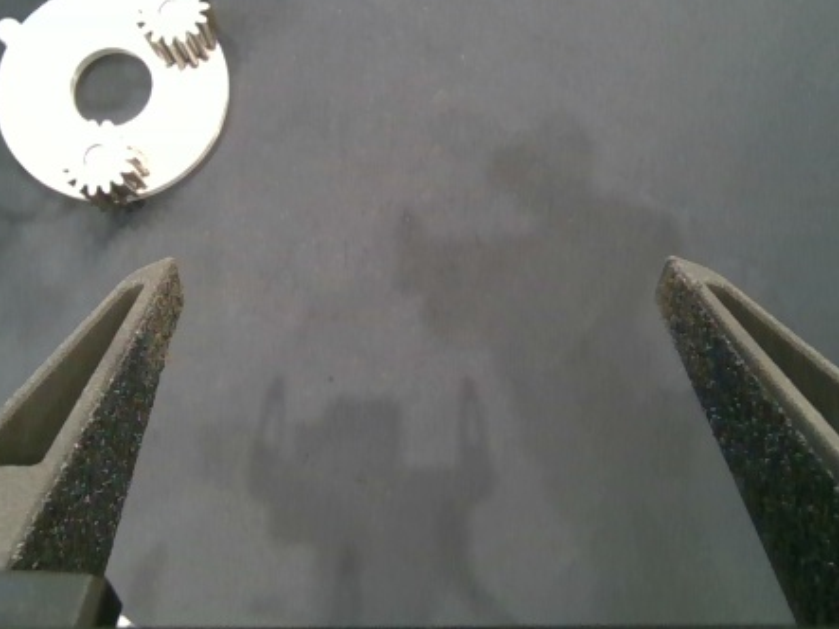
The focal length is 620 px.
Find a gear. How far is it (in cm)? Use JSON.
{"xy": [175, 12], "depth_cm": 35.1}
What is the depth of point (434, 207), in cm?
36.1
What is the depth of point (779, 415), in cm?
8.7
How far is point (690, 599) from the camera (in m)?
0.33
